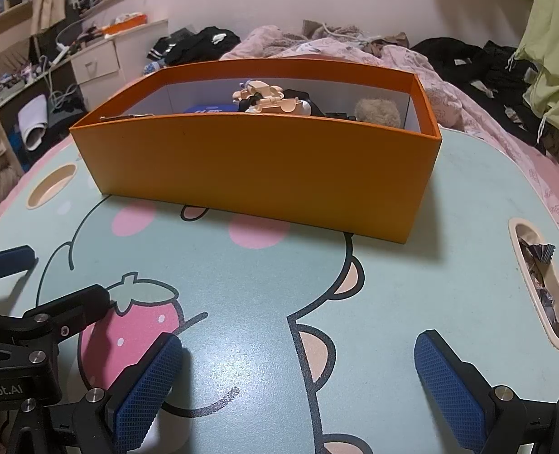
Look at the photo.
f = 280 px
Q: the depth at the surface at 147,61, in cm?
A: 113.5
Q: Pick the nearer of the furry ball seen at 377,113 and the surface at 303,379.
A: surface at 303,379
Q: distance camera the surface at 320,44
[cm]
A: 49.0
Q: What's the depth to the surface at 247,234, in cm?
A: 15.8
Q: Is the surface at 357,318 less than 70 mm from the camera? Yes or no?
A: no
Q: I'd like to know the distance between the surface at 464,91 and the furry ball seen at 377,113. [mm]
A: 907
